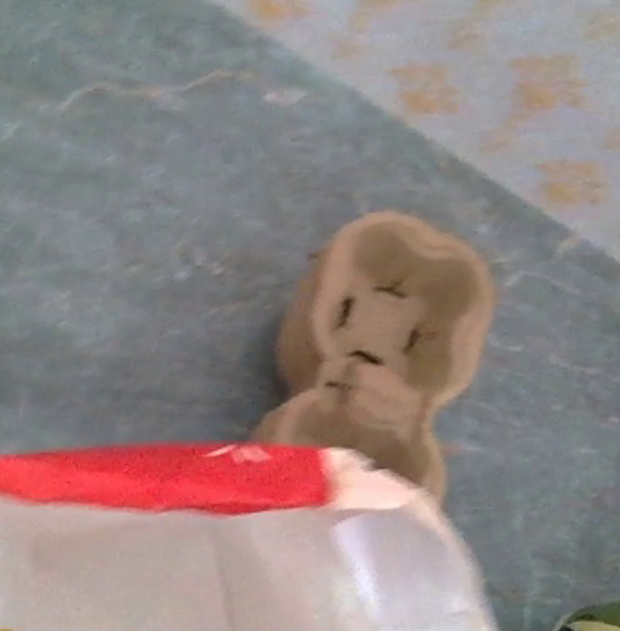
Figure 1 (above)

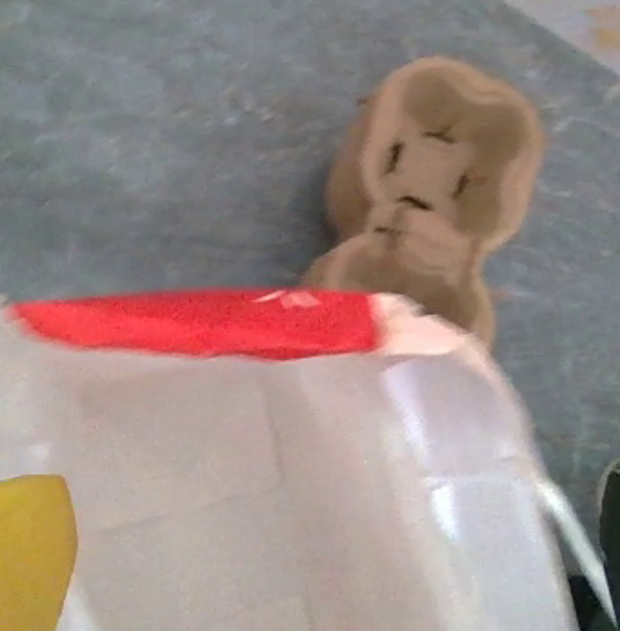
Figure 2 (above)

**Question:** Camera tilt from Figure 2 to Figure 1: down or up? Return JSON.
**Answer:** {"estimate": "up"}

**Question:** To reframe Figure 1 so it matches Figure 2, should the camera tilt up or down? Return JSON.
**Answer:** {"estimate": "down"}

